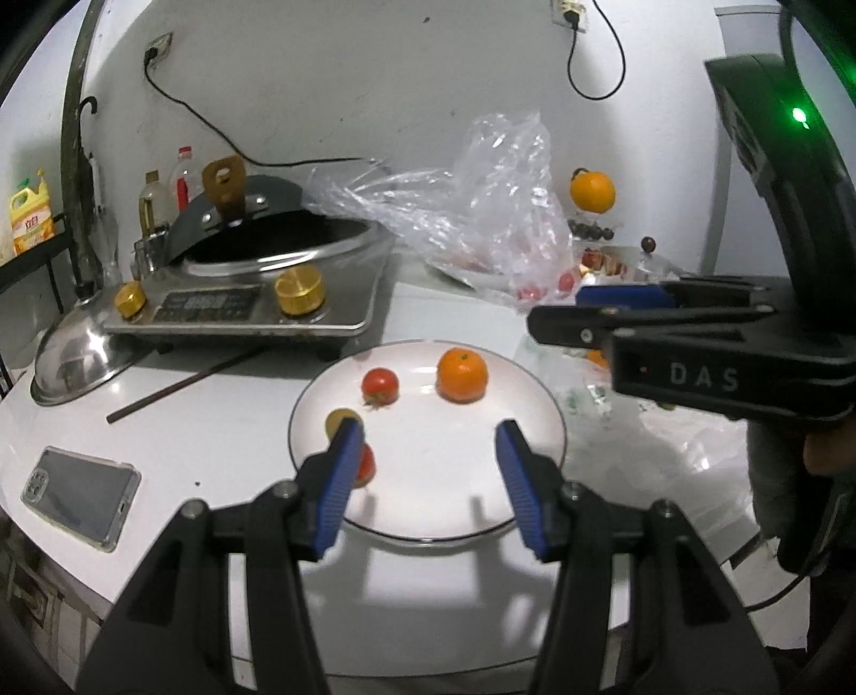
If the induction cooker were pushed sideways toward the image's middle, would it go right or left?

right

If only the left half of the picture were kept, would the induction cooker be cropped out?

no

